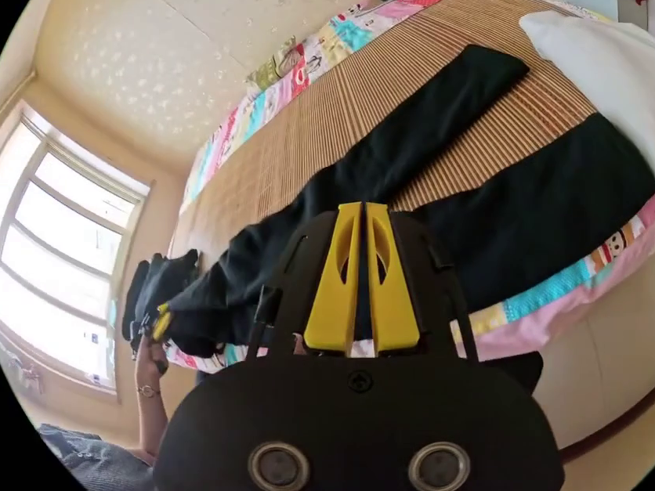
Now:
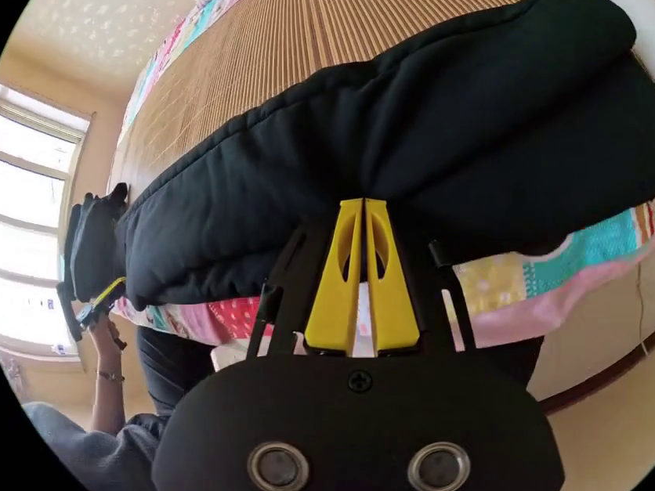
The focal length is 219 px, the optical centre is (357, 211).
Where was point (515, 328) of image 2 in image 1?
[507, 344]
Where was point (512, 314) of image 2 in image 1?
[503, 334]
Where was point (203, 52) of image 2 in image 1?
[267, 148]
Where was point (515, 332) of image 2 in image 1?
[508, 347]
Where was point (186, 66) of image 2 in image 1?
[252, 157]
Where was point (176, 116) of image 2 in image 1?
[251, 201]
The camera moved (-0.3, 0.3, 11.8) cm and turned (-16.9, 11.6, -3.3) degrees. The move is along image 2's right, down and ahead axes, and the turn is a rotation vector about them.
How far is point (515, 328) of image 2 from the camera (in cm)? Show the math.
Match in image 1: (507, 344)
Lens distortion: too large to triangulate
Depth by eye ~ 12.1 cm
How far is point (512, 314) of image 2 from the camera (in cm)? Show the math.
Match in image 1: (503, 334)
Lens distortion: too large to triangulate
Depth by eye ~ 11.9 cm
